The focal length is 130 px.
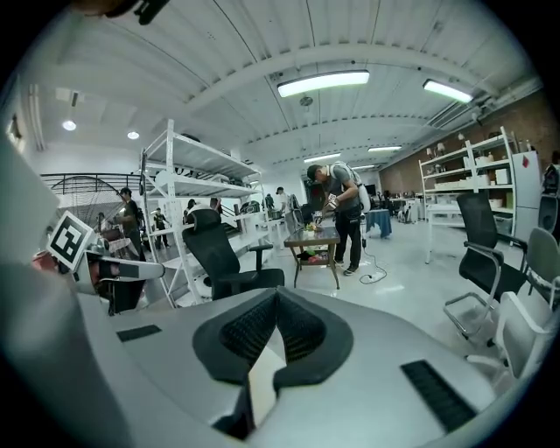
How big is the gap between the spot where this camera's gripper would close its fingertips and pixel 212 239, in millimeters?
1105

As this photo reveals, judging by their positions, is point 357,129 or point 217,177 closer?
point 217,177

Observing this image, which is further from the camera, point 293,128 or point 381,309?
point 293,128

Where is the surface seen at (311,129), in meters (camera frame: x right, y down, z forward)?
(0.795, -2.244, 2.844)

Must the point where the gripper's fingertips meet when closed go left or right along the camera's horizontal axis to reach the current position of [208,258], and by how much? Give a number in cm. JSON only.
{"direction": "left", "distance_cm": 52.2}

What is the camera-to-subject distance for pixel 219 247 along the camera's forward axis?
108.9cm

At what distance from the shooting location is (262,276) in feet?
3.732

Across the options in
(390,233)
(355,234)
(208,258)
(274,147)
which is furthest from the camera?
(274,147)

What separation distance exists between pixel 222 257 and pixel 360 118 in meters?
3.890

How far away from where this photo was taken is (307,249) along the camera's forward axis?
180.3 cm

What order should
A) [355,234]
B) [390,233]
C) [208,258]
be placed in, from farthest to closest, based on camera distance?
[390,233] > [355,234] > [208,258]

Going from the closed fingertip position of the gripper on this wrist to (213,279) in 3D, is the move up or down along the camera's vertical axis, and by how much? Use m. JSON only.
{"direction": "down", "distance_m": 0.383}

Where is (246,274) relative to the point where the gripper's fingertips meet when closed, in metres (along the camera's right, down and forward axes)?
(-0.187, 0.272, 0.641)

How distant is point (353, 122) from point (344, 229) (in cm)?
285.0

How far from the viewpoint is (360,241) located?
1.584 m

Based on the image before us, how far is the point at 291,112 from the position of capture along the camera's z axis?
2.209 metres

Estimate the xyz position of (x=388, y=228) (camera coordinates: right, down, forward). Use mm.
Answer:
(2575, 206, 2572)

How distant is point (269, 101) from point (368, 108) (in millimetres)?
2124

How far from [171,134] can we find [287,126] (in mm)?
2580

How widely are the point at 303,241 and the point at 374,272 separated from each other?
1129mm

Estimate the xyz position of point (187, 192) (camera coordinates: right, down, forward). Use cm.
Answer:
(-115.7, -34.4, 147.3)

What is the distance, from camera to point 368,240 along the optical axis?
109.74 inches

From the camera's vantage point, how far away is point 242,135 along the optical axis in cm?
274.5

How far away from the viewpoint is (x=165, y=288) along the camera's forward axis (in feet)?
3.608

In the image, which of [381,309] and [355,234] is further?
[355,234]

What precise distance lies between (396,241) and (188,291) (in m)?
3.889

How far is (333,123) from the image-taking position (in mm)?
2642
